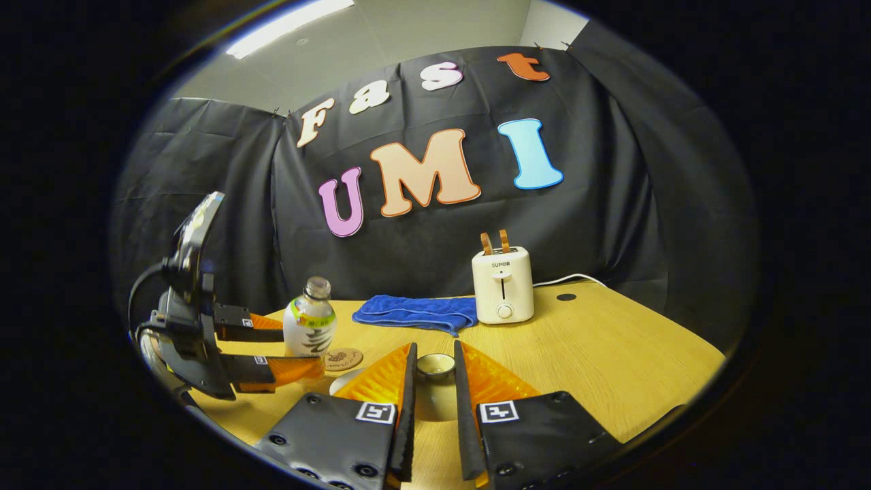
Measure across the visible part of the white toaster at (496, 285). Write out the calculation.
True size ≈ 12.3 cm
Edge pixels: (474, 288), (532, 282)
Size in pixels = sqrt((532 - 474)^2 + (288 - 282)^2) = 58 px
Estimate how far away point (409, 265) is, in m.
0.834
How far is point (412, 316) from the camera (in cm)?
51.3
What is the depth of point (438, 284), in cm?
83.1
